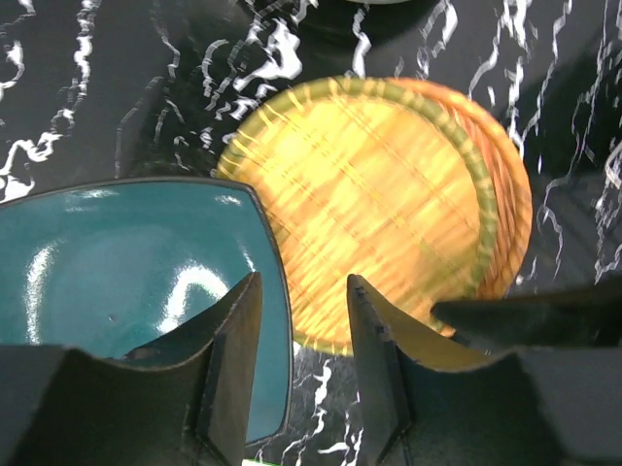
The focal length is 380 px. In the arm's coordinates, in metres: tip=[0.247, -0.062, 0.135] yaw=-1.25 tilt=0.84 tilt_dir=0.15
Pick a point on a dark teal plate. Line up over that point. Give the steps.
Dark teal plate: pixel (109, 264)
Going straight down, the gripper lands at: (282, 262)
Offset right in the image: about -0.106 m
Offset up in the image: about -0.003 m
Image right, in the arm's axes = (cos(yaw), sin(yaw)) = (cos(-1.25), sin(-1.25)) = (0.315, -0.949)
Image up, in the arm's axes = (-sin(yaw), cos(yaw)) = (0.949, 0.315)
Move = offset right * image right + offset up * image up = -0.106 * (0.315, -0.949) + (-0.003) * (0.949, 0.315) = (-0.036, 0.100) m
New position = tip + move = (0.247, -0.062) + (-0.036, 0.100) = (0.211, 0.038) m
Distance to move = sqrt((-0.036)^2 + 0.100^2) = 0.106 m
Lined up to begin with (within 0.02 m)? 0.106 >= 0.02, so no
